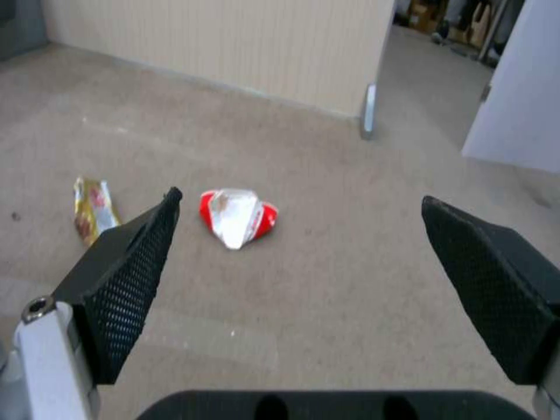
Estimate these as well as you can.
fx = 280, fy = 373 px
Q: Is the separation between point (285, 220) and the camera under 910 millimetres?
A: yes
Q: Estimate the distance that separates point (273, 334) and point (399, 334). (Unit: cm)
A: Around 21.5 centimetres, point to point.
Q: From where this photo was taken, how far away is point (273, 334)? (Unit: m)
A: The camera is 0.443 metres from point (273, 334).
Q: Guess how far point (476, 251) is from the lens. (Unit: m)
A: Its depth is about 0.089 metres.
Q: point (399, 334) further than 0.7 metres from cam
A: no
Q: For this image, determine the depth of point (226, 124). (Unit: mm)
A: It's 901 millimetres away.
